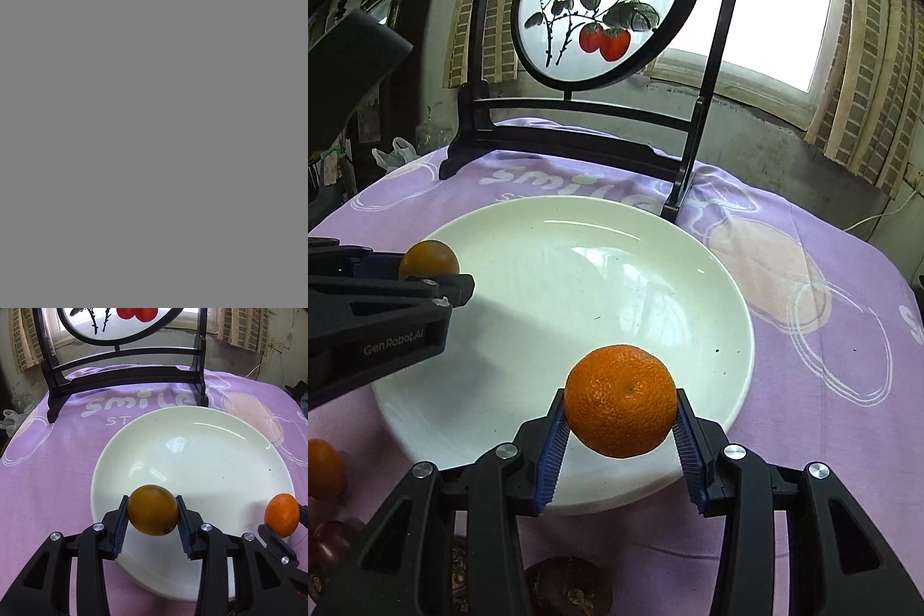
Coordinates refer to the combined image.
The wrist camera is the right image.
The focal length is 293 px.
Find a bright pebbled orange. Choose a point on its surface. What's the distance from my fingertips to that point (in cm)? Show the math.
Where the fingertips would meet: at (624, 404), depth ≈ 12.9 cm
Bright pebbled orange: at (621, 401), depth ≈ 10.0 cm
Forward = object depth - fingertip depth = 10.0 - 12.9 = -2.9 cm
Right of the fingertips ≈ -0.2 cm
Down from the fingertips ≈ -0.9 cm
Straight-line distance = √(forward² + right² + down²) = √((-2.9)² + (-0.2)² + (-0.9)²) = 3.0 cm
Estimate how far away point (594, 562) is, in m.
0.108
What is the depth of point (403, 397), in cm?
12.6
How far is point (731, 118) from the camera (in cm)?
69.1
